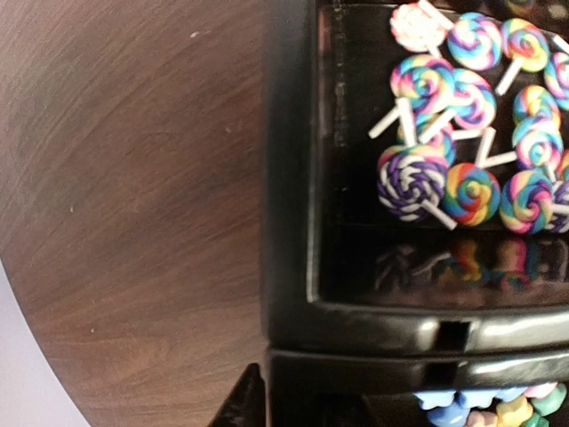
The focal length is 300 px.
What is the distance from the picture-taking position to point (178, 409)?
0.167 metres

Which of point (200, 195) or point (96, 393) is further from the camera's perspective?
point (96, 393)

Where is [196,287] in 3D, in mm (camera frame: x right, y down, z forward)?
(-49, 33, 146)

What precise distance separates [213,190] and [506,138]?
5.28 inches

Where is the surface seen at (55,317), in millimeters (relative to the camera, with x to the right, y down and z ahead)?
(-191, 76, 182)

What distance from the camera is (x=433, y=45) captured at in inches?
3.92

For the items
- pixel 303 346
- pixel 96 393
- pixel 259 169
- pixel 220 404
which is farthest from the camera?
pixel 96 393

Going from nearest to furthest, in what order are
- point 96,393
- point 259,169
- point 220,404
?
1. point 259,169
2. point 220,404
3. point 96,393

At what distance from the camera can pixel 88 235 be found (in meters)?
0.157

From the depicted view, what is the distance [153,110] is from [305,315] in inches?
5.27

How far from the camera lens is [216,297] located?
0.144 m

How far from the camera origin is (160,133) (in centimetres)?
13.7

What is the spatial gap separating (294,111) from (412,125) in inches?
2.89

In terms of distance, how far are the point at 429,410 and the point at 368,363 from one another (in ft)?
0.364

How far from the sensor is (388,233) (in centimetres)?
10.7

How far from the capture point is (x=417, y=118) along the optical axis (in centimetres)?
10.2

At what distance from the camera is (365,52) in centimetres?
11.1

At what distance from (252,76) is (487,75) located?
0.345 ft

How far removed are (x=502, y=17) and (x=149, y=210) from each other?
0.652ft

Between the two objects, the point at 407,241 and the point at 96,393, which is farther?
the point at 96,393

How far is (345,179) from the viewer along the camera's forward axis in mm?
120

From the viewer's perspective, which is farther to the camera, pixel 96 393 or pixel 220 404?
pixel 96 393

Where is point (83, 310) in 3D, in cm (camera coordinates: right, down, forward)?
(-14.8, 6.2, 17.0)
